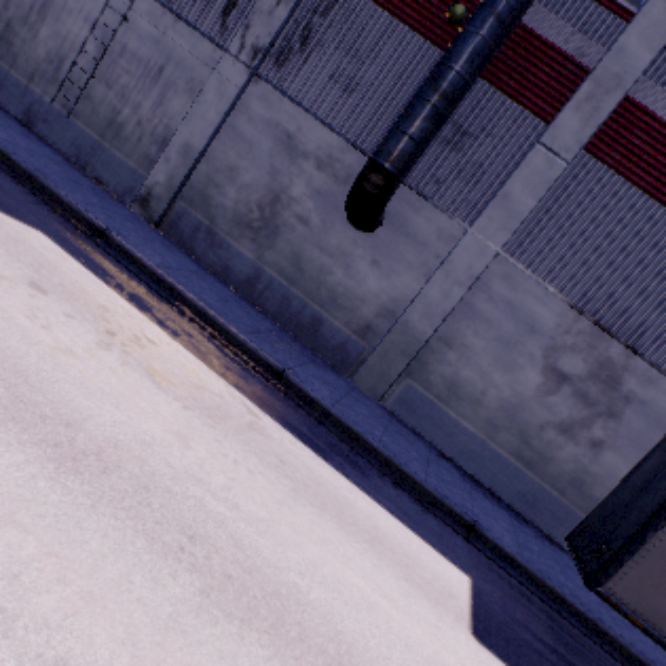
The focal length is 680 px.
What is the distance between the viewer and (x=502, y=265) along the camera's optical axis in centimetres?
1797

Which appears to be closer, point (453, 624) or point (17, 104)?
point (453, 624)

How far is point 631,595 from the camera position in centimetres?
1045

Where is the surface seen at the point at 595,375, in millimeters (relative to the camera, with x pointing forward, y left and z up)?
(17645, -6495, -1193)

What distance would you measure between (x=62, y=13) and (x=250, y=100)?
244 inches

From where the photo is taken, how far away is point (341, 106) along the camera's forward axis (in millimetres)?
18577

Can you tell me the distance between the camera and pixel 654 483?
37.6ft

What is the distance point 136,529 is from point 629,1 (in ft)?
56.6

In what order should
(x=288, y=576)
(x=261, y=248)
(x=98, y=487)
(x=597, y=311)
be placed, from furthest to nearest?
(x=261, y=248) → (x=597, y=311) → (x=288, y=576) → (x=98, y=487)

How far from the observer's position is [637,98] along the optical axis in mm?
17446

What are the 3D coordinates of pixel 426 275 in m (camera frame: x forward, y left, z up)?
(18.29, -2.35, 1.36)

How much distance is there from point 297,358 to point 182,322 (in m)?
3.72

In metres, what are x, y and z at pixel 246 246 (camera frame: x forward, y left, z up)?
(19.07, 2.48, 2.29)

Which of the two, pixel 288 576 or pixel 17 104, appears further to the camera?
pixel 17 104

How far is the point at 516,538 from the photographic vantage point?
15082mm

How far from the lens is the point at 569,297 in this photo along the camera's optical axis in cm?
1772

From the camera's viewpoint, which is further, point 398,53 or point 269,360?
point 398,53

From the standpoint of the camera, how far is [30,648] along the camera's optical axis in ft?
13.1

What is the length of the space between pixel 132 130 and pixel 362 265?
7641mm

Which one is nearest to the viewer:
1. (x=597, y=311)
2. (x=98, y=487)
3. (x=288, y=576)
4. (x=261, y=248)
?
(x=98, y=487)

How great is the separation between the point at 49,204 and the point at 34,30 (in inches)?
331

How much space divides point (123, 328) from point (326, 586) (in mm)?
5502

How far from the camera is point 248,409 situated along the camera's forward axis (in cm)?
1137
